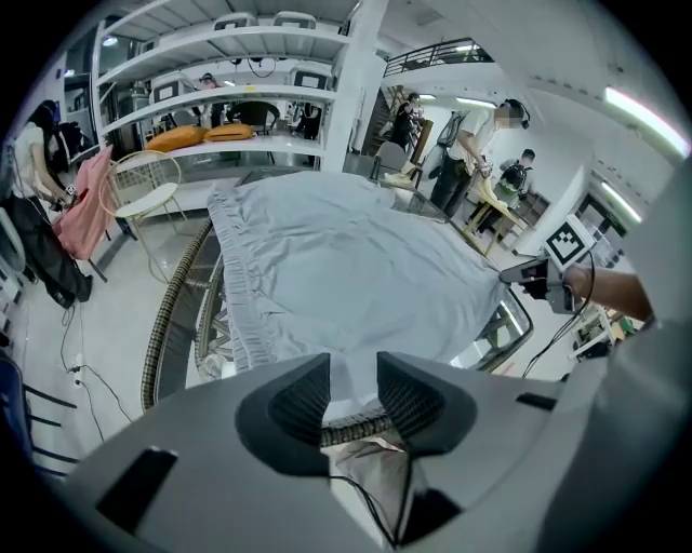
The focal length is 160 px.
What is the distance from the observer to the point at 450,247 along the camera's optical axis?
1.089ft

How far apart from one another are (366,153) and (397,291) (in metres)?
4.162

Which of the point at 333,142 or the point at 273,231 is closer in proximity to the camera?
the point at 273,231

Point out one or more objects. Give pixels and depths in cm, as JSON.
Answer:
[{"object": "pants", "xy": [346, 260], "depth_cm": 22.5}]

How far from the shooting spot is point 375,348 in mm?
151

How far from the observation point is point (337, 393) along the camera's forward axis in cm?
11.8

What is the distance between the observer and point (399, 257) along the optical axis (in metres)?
0.259

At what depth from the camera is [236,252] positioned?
0.182 meters

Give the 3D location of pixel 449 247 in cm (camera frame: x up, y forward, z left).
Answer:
(6.3, 33.1, -22.7)

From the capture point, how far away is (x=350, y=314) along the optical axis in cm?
17.1

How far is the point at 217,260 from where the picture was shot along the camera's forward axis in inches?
7.40

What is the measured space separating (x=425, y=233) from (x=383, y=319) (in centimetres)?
26.0

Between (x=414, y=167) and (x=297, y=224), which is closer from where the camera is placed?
(x=297, y=224)

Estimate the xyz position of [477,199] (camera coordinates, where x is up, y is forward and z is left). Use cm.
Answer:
(167.2, 281.8, -280.9)

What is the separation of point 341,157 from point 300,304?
1.810 m

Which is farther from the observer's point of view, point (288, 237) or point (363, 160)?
point (363, 160)

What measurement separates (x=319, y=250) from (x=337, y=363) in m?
0.150

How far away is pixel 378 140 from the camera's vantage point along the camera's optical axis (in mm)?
3427
